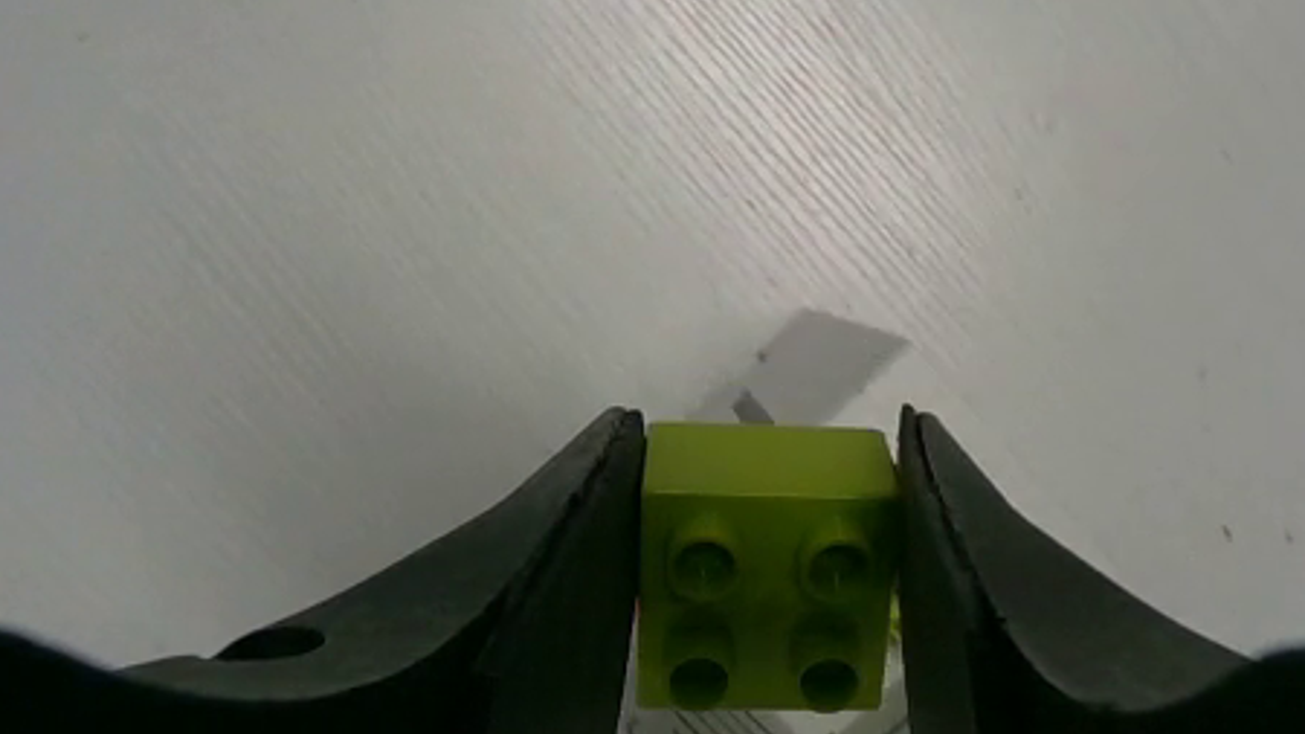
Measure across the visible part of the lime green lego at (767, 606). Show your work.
Physical span ≈ 3.5 cm
Edge pixels: (766, 708), (771, 424)
Span in pixels = √((771 − 766)² + (708 − 424)²) = 284 px
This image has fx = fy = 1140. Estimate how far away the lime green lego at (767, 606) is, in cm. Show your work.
Distance from the camera = focal length × physical span ÷ span in pixels = 1140 × 3.5 ÷ 284 = 14.0 cm
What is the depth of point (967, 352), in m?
0.346
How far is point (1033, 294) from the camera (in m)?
0.349
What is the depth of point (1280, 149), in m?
0.360
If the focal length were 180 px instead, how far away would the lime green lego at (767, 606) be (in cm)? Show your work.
Distance from the camera = focal length × physical span ÷ span in pixels = 180 × 3.5 ÷ 284 = 2.2 cm
